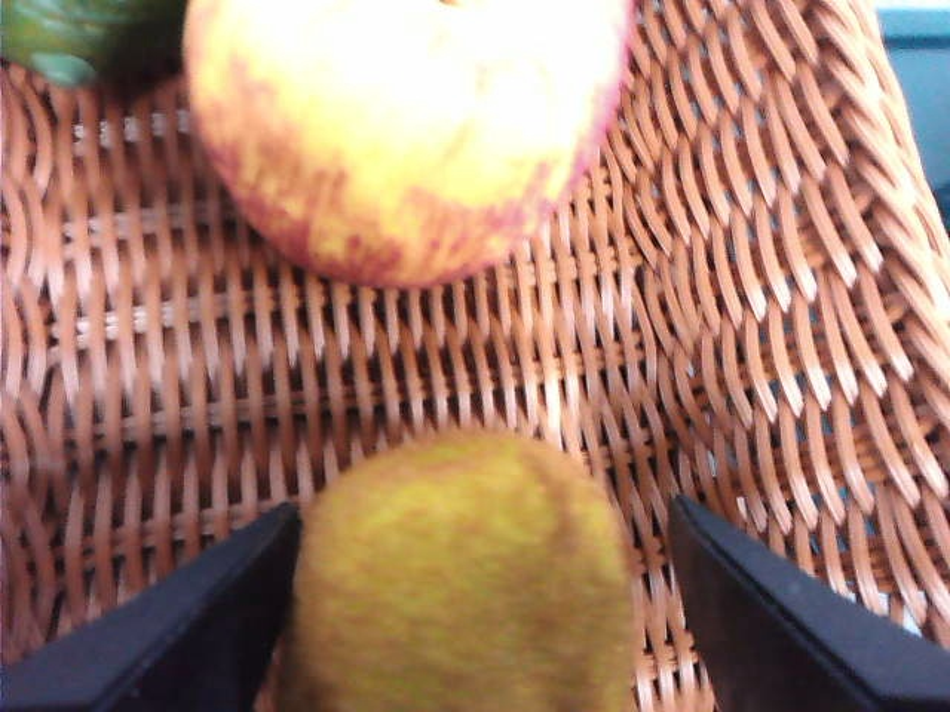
<question>To put the fuzzy brown-green kiwi where the dark green fruit located at (74, 30) is, should it go right or left in the photo?</question>
<answer>left</answer>
<question>Compared with the fuzzy brown-green kiwi, is the dark green fruit located at (74, 30) down or up in the picture?</question>
<answer>up</answer>
